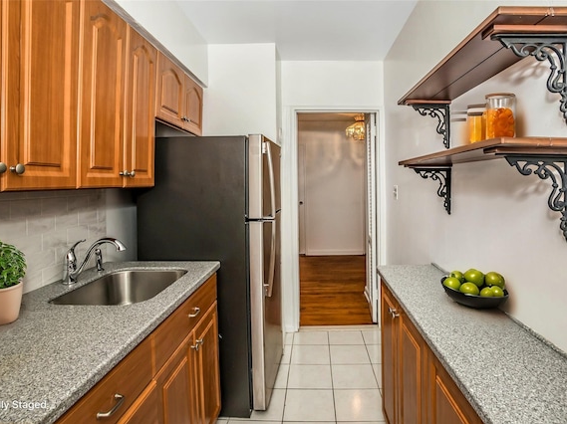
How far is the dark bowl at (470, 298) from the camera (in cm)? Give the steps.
Edges: (441, 283), (508, 298)
True size ≈ 24.5 cm
Size in pixels = √((508 - 441)² + (298 - 283)²) = 69 px
Focal length ≈ 380 px
Distance = focal length × true size / size in pixels = 380 × 24.5 / 69 = 134.9 cm
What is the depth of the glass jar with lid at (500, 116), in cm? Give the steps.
Edges: (500, 92), (500, 138)
True size ≈ 14.6 cm
Size in pixels = 138 - 92 = 46 px
Distance = focal length × true size / size in pixels = 380 × 14.6 / 46 = 120.6 cm
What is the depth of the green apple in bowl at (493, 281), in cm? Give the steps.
Edges: (484, 280), (504, 280)
True size ≈ 7.2 cm
Size in pixels = 504 - 484 = 20 px
Distance = focal length × true size / size in pixels = 380 × 7.2 / 20 = 136.8 cm
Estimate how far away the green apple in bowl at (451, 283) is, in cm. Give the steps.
Edges: (443, 280), (460, 286)
True size ≈ 6.9 cm
Size in pixels = √((460 - 443)² + (286 - 280)²) = 18 px
Distance = focal length × true size / size in pixels = 380 × 6.9 / 18 = 145.7 cm
